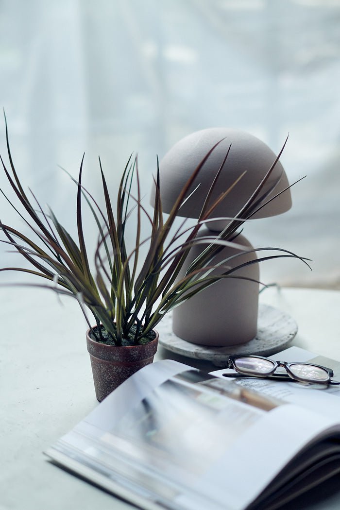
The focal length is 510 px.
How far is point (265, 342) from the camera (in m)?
0.875
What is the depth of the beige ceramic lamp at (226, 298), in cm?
84.1
